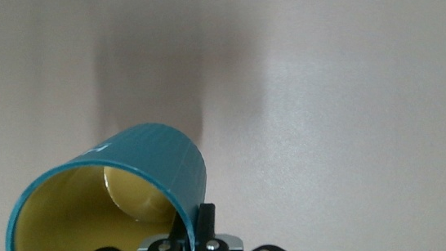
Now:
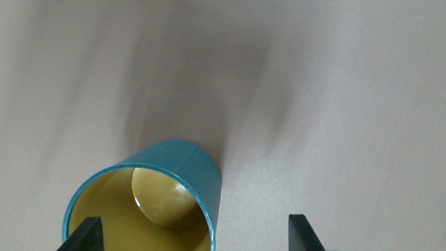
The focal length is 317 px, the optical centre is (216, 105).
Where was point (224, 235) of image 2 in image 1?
[275, 238]
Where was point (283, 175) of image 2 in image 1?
[306, 169]
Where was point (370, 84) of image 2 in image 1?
[352, 63]
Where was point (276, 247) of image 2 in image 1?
[323, 231]
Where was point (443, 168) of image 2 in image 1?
[443, 112]
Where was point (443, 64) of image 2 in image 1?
[410, 21]
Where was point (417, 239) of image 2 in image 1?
[443, 181]
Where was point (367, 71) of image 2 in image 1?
[344, 53]
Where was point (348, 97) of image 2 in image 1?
[337, 82]
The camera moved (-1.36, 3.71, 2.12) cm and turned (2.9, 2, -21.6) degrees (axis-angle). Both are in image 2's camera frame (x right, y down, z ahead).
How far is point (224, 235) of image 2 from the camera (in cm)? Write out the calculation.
Same point in image 1: (275, 238)
Lens distortion: small
Without the rotation = (275, 238) rotated by (-2.9, -2, 21.6) degrees = (208, 267)
Parallax in y = 267 - 235 = 32 px
Pixels from centre = 267 - 105 = 162 px
Depth = (focal length · move down - pixels from centre · move ahead) / parallax = (317 · 3.71 - 162 · 2.12) / 32 = (1176.07 - 343.44) / 32 = 832.63 / 32 = 26.0 cm
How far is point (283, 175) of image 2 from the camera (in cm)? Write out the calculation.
Same point in image 1: (306, 169)
Lens distortion: small
Without the rotation = (306, 169) rotated by (-2.9, -2, 21.6) degrees = (263, 212)
Parallax in y = 212 - 175 = 37 px
Pixels from centre = 212 - 105 = 107 px
Depth = (focal length · move down - pixels from centre · move ahead) / parallax = (317 · 3.71 - 107 · 2.12) / 37 = (1176.07 - 226.84) / 37 = 949.23 / 37 = 25.7 cm
